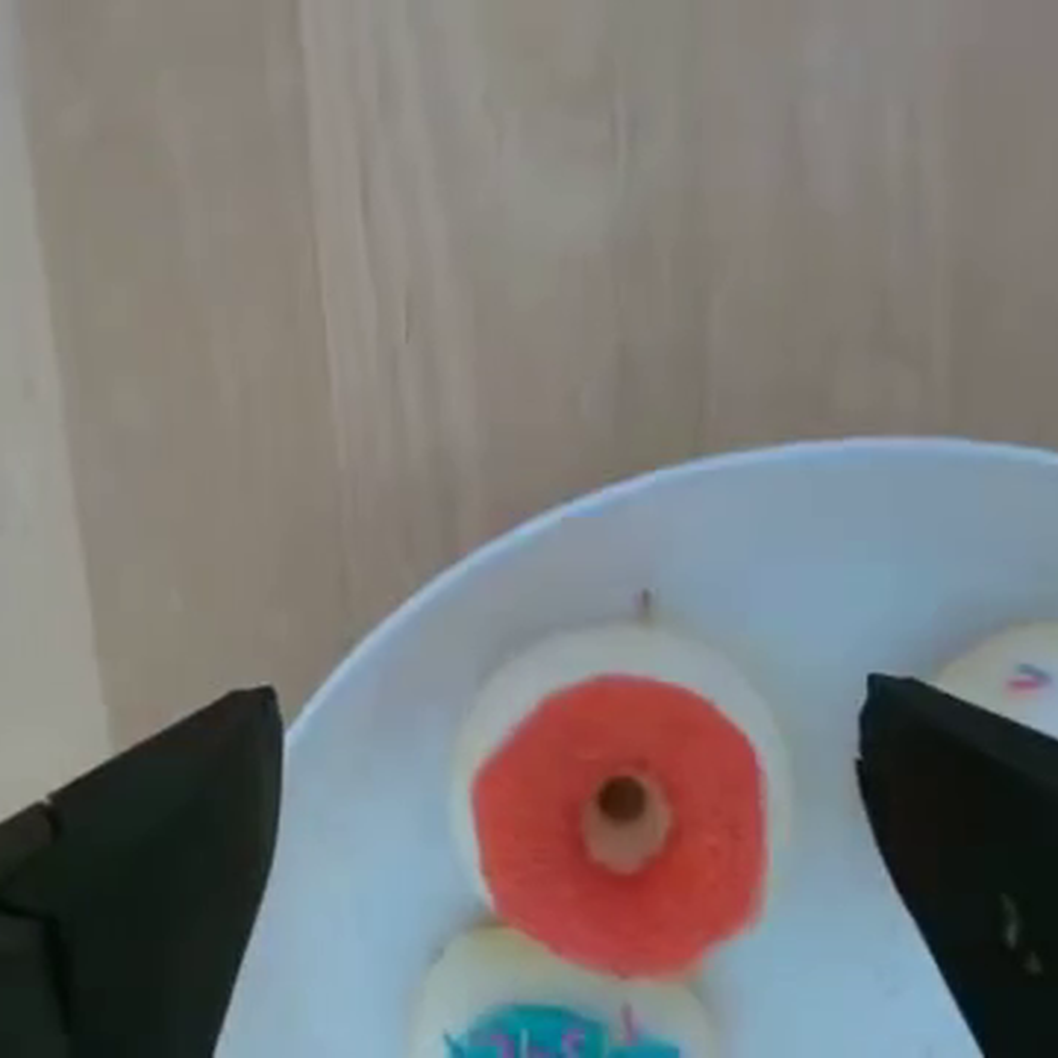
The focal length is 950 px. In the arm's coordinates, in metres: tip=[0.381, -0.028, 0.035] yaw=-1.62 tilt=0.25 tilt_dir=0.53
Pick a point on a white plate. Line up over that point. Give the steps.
White plate: pixel (853, 530)
Going straight down, the gripper lands at: (574, 631)
Error right in the picture ≈ 0.039 m
Error up in the picture ≈ 0.016 m
Picture right, in the arm's axes = (cos(yaw), sin(yaw)) = (cos(-1.62), sin(-1.62)) = (-0.049, -0.999)
Picture up, in the arm's axes = (-sin(yaw), cos(yaw)) = (0.999, -0.049)
Move = error right · picture right + error up · picture up = 0.039 · (-0.049, -0.999) + 0.016 · (0.999, -0.049) = (0.014, -0.040) m
Target = tip + move = (0.381, -0.028) + (0.014, -0.040) = (0.395, -0.068) m
Distance to move = √(0.014² + (-0.040)²) = 0.042 m
Lined up before moving (within 0.02 m)? 0.042 ≥ 0.02, so no
